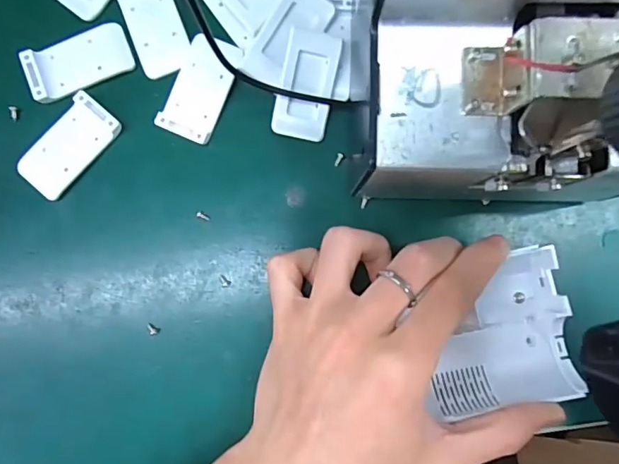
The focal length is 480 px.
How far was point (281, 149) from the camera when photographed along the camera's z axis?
9.94 inches

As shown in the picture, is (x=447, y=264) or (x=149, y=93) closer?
(x=447, y=264)

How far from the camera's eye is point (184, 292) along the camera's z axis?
0.248 meters

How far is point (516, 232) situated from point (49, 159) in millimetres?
247

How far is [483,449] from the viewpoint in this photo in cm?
20.8

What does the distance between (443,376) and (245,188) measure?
0.449 feet

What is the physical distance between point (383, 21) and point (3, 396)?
0.255 metres

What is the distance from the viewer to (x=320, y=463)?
0.621ft

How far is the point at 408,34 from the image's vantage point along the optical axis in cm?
17.7

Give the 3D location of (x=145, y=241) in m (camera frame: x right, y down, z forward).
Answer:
(-0.087, 0.005, 0.251)

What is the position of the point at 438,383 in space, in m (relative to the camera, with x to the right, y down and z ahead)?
(0.062, 0.073, 0.236)

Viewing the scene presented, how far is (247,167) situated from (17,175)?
0.404ft

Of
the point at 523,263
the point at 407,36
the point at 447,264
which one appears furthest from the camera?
the point at 523,263

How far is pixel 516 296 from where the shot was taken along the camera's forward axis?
0.240 meters

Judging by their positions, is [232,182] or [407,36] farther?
[232,182]

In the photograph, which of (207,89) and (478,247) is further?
(207,89)

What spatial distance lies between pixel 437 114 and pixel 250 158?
0.109m

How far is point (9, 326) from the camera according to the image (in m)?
0.243

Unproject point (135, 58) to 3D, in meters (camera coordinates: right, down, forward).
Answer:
(-0.094, -0.094, 0.255)

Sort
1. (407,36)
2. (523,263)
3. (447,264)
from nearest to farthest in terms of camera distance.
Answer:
(407,36) → (447,264) → (523,263)

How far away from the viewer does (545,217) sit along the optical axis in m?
0.252

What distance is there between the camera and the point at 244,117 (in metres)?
0.253

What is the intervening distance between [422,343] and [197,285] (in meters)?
0.119
